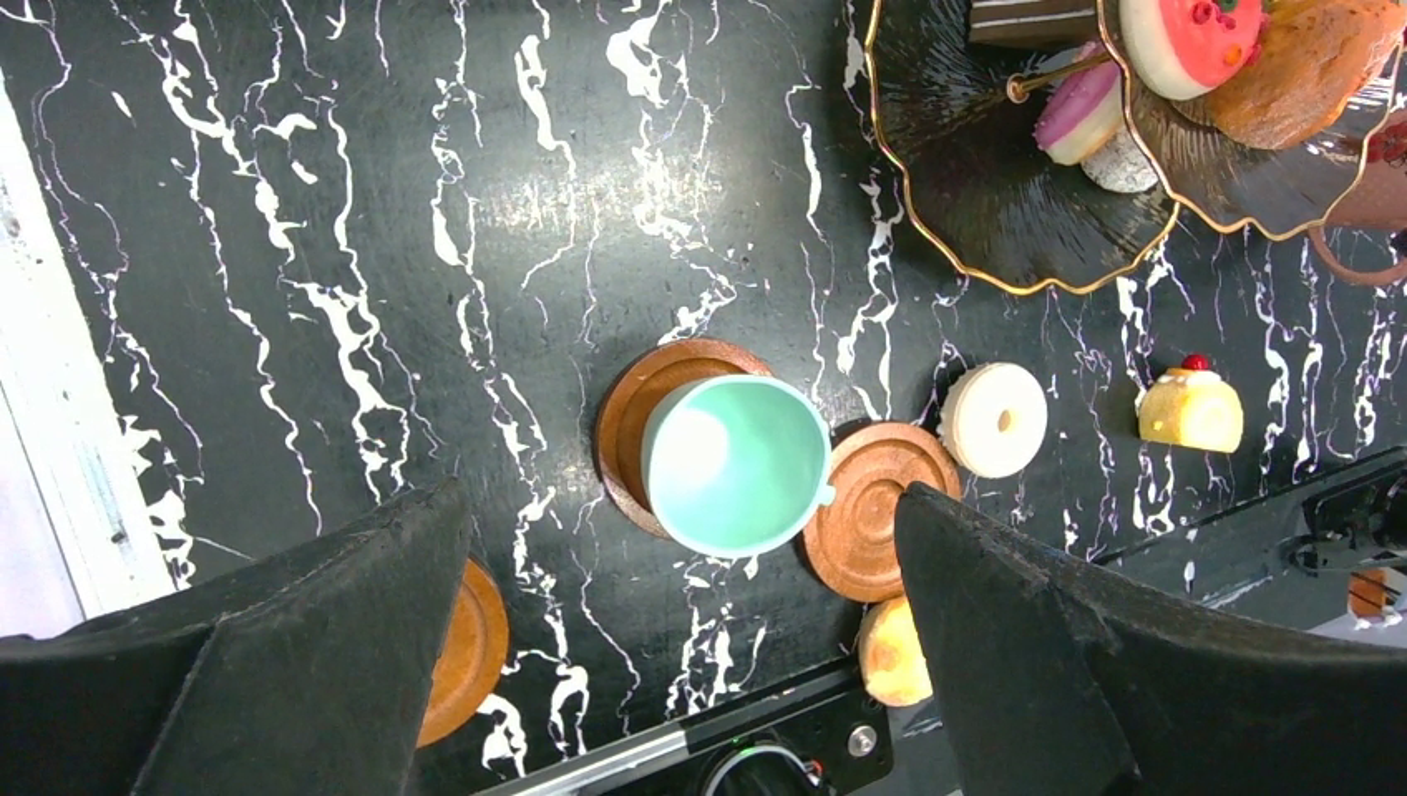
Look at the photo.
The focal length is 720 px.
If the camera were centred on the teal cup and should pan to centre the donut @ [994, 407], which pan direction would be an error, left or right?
Left.
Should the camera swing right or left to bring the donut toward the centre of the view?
Right.
